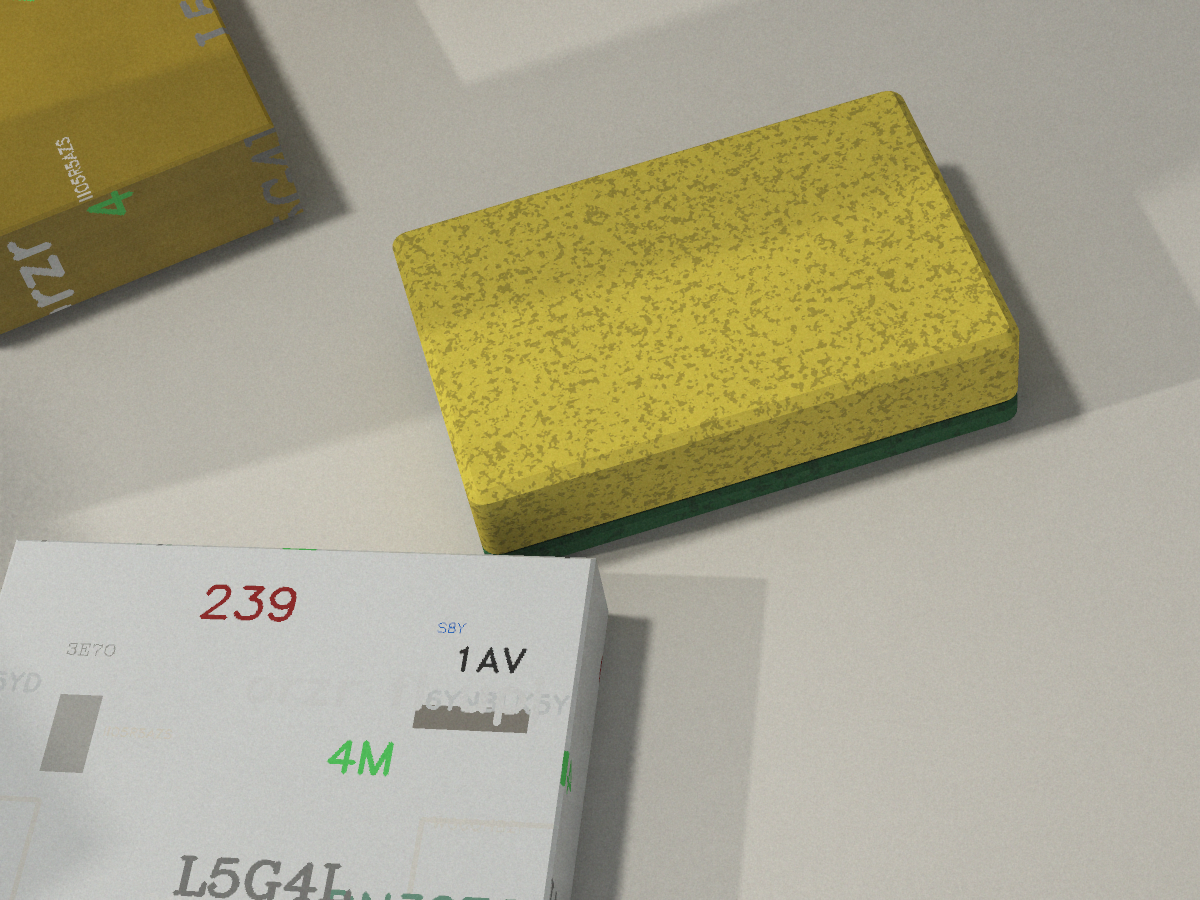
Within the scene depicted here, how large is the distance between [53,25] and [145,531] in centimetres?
12.2

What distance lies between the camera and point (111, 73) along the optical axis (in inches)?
20.35

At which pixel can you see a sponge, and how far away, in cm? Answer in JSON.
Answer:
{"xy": [707, 328], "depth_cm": 46.1}

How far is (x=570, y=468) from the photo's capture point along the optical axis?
1.466 feet

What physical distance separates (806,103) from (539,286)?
0.09 m

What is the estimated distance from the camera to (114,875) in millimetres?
416

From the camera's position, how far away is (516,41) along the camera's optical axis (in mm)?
551

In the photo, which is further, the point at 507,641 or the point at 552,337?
the point at 552,337

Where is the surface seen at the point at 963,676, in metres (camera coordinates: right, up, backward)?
(0.067, -0.042, -0.442)

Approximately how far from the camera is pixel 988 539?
45.8 cm

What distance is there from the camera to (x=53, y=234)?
19.69 inches

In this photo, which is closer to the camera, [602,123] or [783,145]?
[783,145]

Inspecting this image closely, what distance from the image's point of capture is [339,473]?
48.6 cm

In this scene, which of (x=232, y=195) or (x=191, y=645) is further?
(x=232, y=195)

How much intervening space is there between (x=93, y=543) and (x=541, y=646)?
3.62 inches

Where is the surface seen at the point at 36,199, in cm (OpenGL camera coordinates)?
(-11.8, 5.2, -49.8)

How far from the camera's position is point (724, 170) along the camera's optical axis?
0.48 meters

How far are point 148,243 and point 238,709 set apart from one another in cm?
12.6
